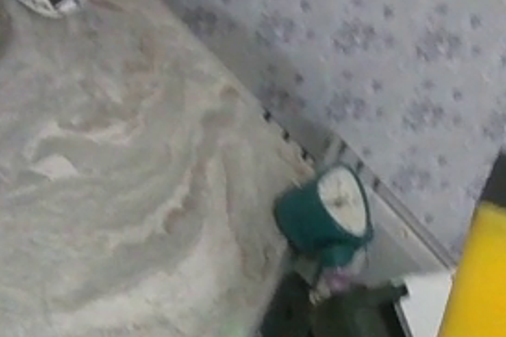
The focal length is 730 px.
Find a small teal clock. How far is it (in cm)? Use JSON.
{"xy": [323, 215], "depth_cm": 67.0}
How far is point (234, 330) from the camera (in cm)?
59.6
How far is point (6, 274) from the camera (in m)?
0.473
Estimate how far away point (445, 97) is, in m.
0.779
